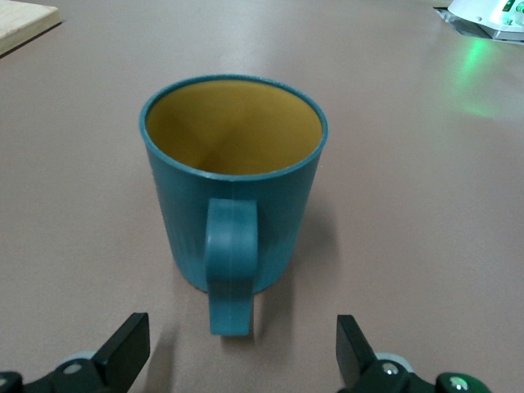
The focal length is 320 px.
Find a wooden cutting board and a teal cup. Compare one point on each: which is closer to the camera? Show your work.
Wooden cutting board: pixel (24, 20), depth ≈ 37.6 cm
Teal cup: pixel (235, 142), depth ≈ 18.3 cm
Depths: 18.3 < 37.6
Closer: teal cup
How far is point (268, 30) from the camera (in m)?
0.492
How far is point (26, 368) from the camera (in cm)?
14.3
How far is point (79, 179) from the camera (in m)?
0.228
